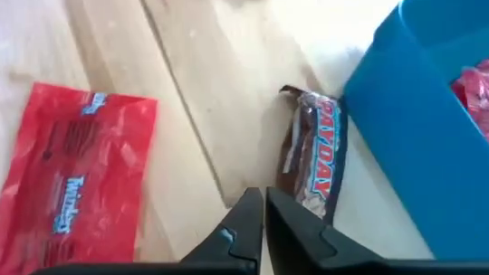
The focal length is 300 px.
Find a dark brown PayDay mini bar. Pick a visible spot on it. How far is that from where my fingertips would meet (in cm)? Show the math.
Where the fingertips would meet: at (270, 203), depth: about 10.9 cm
Dark brown PayDay mini bar: at (311, 163), depth: about 15.0 cm
Forward = object depth - fingertip depth = 15.0 - 10.9 = 4.1 cm
Right of the fingertips: about 2.5 cm
Down from the fingertips: about -1.3 cm
Distance = sqrt(forward^2 + right^2 + down^2) = sqrt(4.1^2 + 2.5^2 + (-1.3)^2) = 5.0 cm
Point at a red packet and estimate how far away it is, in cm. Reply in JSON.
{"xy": [64, 221], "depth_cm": 13.0}
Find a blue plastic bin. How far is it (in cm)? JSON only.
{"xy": [466, 195], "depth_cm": 12.9}
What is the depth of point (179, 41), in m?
0.181
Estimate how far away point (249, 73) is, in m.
0.183
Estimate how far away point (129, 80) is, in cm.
16.6
